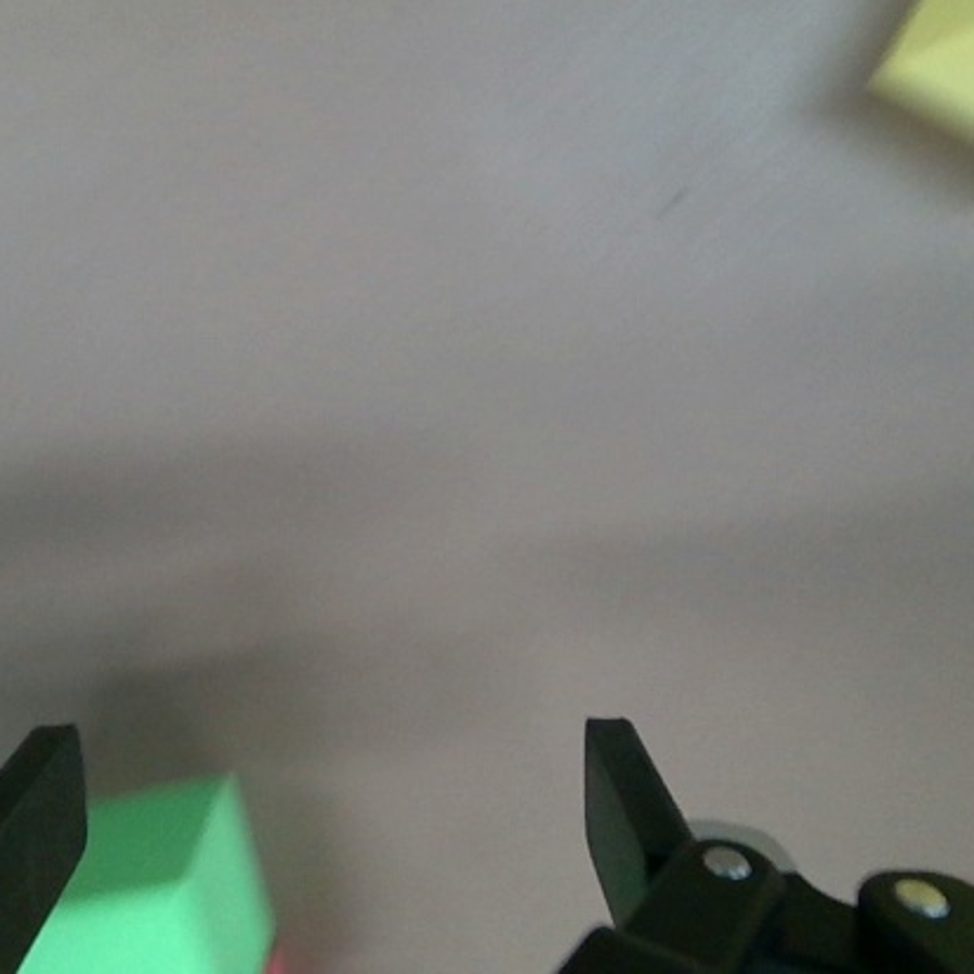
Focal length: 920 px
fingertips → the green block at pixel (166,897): 12.9cm
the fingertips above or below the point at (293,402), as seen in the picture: below
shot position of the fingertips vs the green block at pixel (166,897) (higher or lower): higher
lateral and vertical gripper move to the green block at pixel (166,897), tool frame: left by 5.2cm and down by 8.6cm
